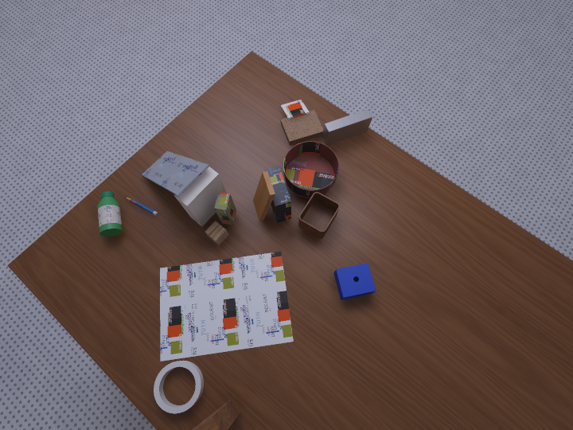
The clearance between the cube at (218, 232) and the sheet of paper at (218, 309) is 3.7 centimeters.
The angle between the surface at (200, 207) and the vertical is 0 deg.
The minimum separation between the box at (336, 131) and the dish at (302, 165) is 3.2 centimeters.
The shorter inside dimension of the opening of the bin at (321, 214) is 6.7 centimeters.
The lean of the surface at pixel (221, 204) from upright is 90 deg.
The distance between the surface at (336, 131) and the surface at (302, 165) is 12.4 centimeters.
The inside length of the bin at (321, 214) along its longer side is 8.0 centimeters.
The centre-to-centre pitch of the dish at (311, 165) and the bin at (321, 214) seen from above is 12.6 centimeters.
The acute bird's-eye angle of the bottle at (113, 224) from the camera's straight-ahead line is 15 deg.
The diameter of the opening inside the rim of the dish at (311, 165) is 13.8 centimeters.
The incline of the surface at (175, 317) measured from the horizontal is 0 deg.
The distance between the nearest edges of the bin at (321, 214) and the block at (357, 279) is 9.0 centimeters.
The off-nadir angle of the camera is 21 deg.
